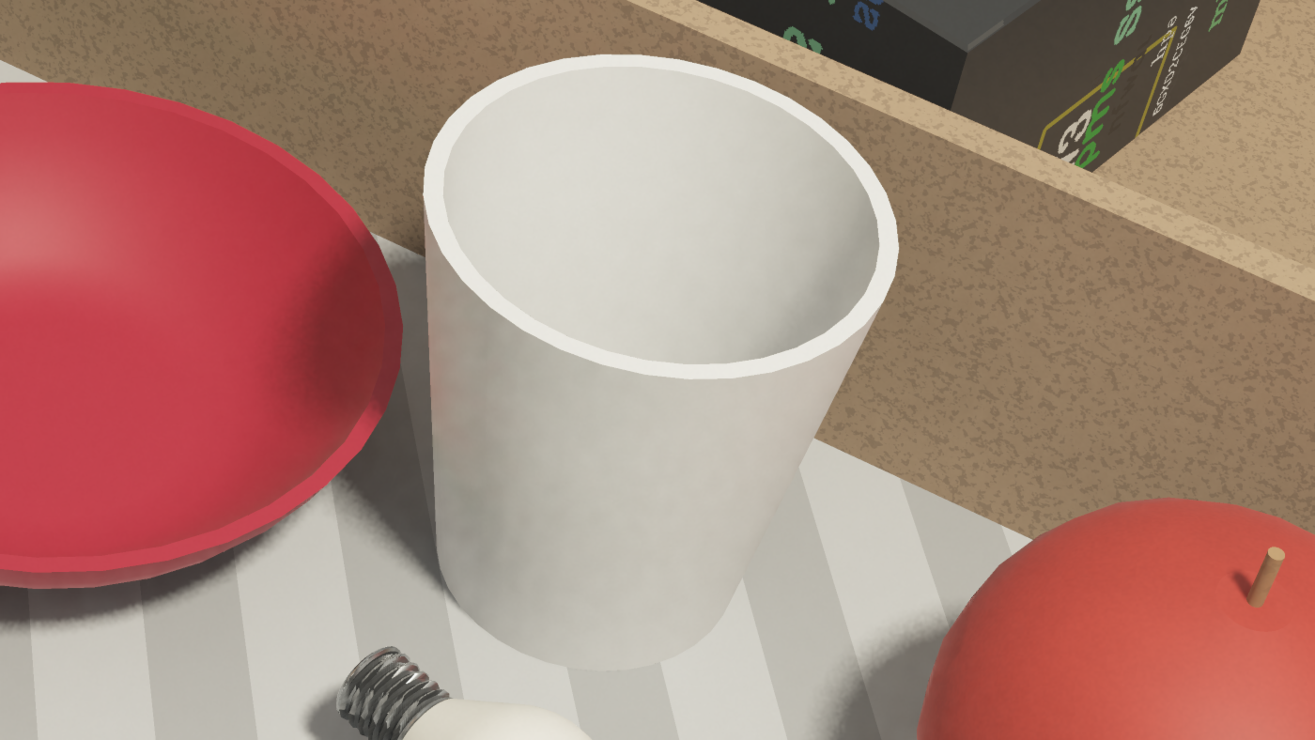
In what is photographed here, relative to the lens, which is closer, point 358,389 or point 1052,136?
point 358,389

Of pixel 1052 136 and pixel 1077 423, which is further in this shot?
pixel 1052 136

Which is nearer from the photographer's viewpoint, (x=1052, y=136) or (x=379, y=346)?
(x=379, y=346)

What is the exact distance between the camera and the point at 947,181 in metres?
0.506

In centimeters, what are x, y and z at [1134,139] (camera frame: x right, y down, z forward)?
(9.7, -4.7, 62.6)

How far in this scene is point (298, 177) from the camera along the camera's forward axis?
0.537 metres

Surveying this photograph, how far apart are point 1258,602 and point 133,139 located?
0.725 ft

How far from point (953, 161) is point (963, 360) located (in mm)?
41

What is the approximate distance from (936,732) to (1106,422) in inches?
3.46

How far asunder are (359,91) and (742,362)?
0.133 metres

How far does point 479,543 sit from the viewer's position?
49.3cm

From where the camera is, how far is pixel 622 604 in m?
0.491

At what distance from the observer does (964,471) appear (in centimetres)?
54.3

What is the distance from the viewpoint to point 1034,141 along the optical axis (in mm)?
576

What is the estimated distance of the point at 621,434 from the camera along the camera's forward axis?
45.5 centimetres

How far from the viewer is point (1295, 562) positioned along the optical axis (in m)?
0.448

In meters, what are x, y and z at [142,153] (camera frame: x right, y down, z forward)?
(-0.091, -0.038, 0.546)

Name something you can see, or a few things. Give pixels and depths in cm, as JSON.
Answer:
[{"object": "cup", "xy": [647, 262], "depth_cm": 51.6}]
